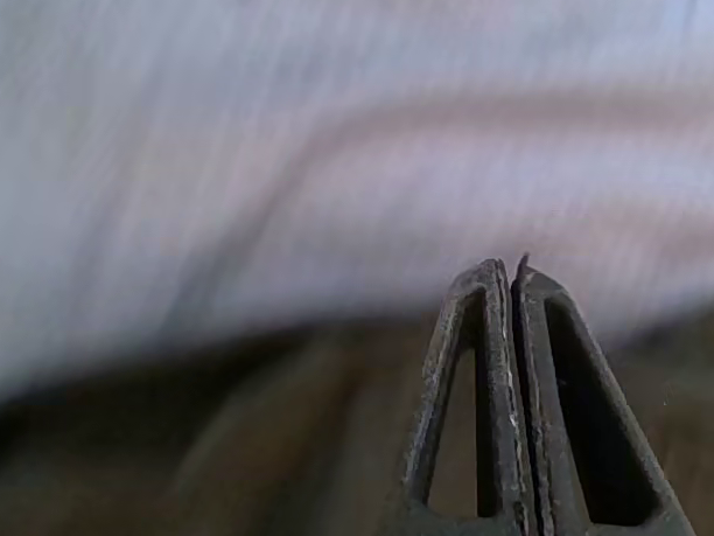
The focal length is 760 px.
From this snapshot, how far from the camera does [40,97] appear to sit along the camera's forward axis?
179mm

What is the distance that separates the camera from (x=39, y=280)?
0.577ft

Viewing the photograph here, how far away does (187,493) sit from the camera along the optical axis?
17.8 cm

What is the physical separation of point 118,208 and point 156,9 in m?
0.048

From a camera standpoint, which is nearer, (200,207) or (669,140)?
(200,207)

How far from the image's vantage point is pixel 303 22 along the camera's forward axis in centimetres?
19.7

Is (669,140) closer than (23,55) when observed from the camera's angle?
No

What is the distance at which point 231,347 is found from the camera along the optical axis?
18.6 centimetres

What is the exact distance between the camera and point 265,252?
19.0cm

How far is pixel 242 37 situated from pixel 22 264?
0.073 m

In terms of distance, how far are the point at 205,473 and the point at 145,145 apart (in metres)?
0.077

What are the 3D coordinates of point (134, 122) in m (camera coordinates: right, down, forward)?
(-0.051, -0.033, 0.184)

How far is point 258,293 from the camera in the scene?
0.620 feet

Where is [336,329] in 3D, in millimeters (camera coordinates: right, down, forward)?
(-5, 16, 191)

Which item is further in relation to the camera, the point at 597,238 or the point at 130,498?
the point at 597,238

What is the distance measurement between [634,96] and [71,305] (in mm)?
166

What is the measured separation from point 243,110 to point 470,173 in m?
0.061

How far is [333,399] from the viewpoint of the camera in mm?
190

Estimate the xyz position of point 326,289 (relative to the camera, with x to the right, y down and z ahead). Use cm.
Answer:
(-0.7, 0.5, 19.3)

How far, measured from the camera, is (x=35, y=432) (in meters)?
0.172

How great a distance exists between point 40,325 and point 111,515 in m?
0.045
